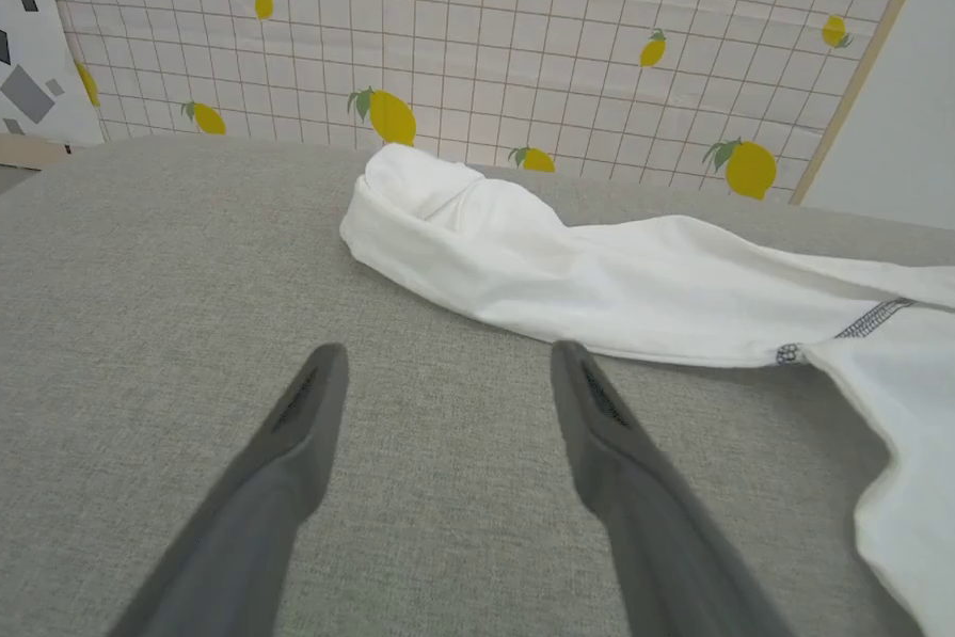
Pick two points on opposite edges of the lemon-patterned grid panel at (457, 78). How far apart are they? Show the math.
Real span ≈ 123.0 cm
Opposite edges: (93, 78), (850, 78)
Span in pixels = 850 - 93 = 757 px
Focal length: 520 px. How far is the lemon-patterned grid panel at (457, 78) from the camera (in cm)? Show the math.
Depth = focal length * real span / span in pixels = 520 * 123.0 / 757 = 84.5 cm
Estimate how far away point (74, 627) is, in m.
0.14
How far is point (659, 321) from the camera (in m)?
0.23
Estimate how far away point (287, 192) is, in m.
0.33
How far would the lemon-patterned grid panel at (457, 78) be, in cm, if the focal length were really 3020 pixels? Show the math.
Depth = focal length * real span / span in pixels = 3020 * 123.0 / 757 = 490.7 cm
